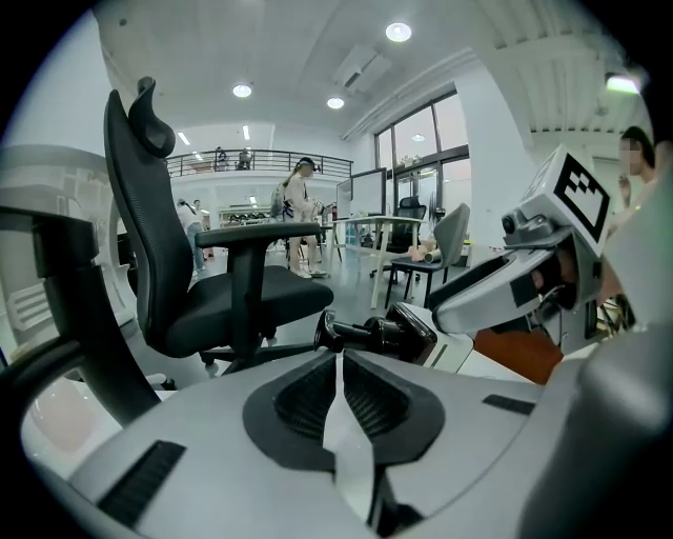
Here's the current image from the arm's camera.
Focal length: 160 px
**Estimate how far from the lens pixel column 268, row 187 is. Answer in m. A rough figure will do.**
4.72

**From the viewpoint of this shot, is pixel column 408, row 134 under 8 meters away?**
Yes.

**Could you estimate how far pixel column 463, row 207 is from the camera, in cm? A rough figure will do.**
75

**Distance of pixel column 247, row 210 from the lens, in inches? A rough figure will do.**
188

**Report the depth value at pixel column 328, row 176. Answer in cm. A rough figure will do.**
524

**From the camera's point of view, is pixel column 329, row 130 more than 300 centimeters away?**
Yes.

